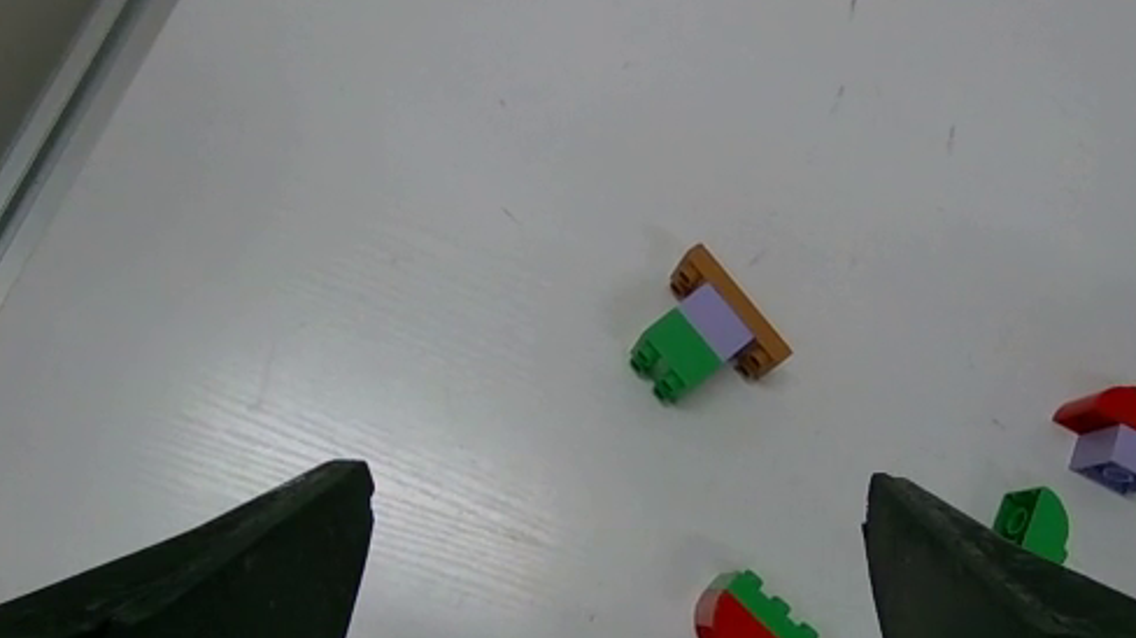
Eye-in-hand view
[request] in the frame, does the red lego at column 1106, row 408 sit left or right of the purple brick at column 704, row 308?
[reply] Right.
[request] Which way across the photo must the red lego at column 1106, row 408 be dragged so that it reaches the green lego at column 673, row 357? Answer right or left.
[reply] Left.
[request] Does the red lego at column 1106, row 408 need to move down or up in the image so that it reaches the purple brick at column 704, row 308?
[reply] Up.
[request] Do you think the green lego at column 673, row 357 is narrow enough for the gripper fingers if they open to 5.3 centimeters? Return a boolean.
[reply] True
